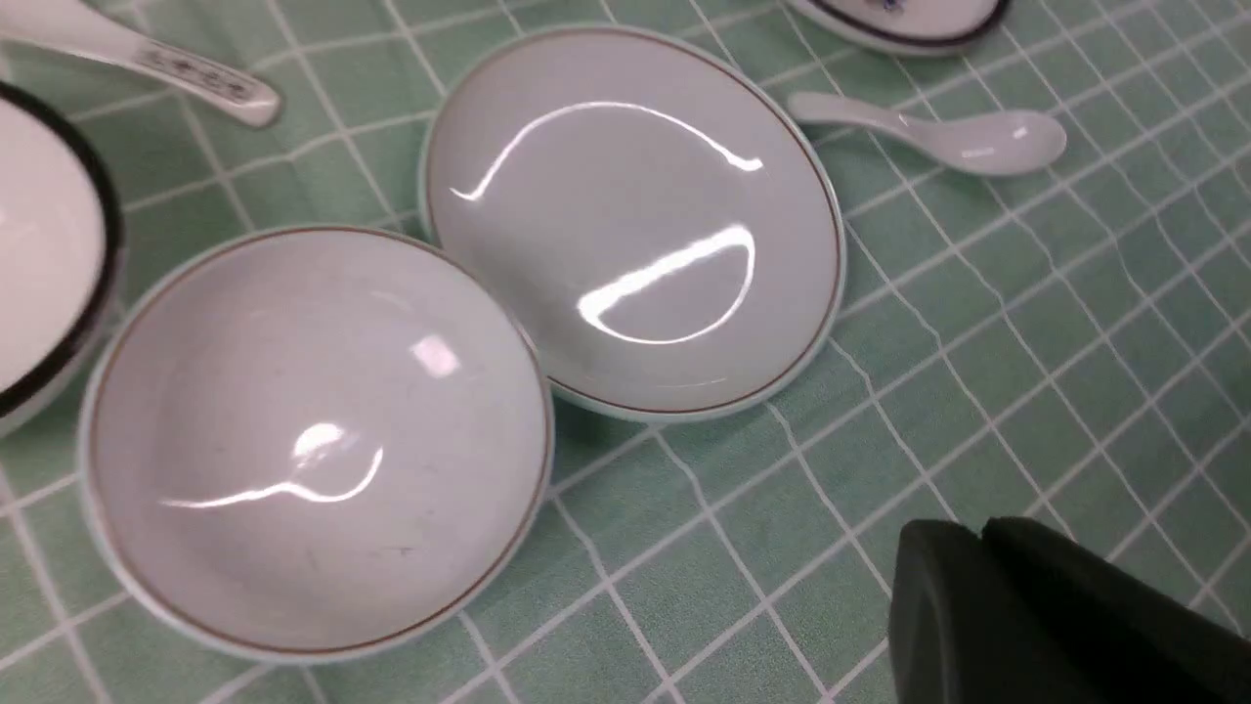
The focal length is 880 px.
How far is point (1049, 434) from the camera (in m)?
0.41
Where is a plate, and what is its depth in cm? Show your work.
Position in the image: (627, 194)
Edge pixels: (507, 45), (779, 389)
Size in pixels = sqrt((779 - 507)^2 + (389 - 45)^2) = 439 px
Physical size: about 17.9 cm
Depth = focal length * physical size / size in pixels = 880 * 17.9 / 439 = 35.9 cm
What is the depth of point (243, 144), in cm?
32.9
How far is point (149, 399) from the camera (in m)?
0.26
